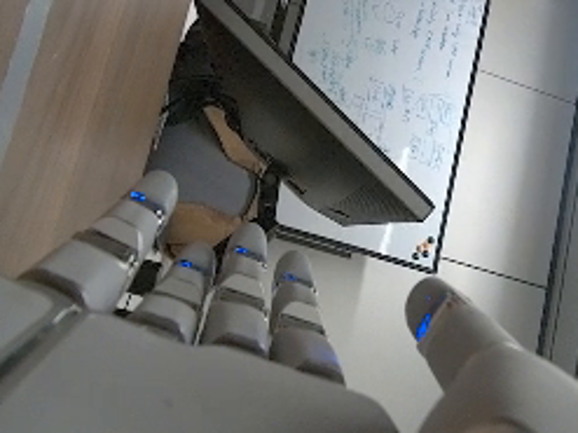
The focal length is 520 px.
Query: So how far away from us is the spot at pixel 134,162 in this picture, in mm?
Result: about 444 mm
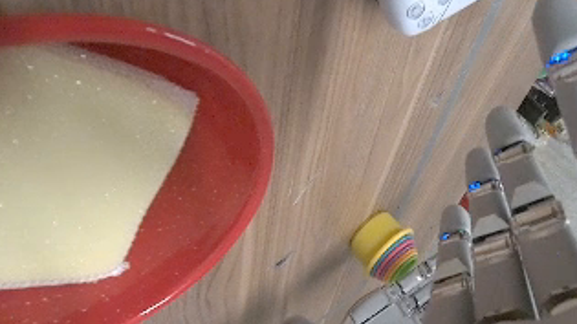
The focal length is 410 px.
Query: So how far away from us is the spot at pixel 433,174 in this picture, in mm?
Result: about 567 mm
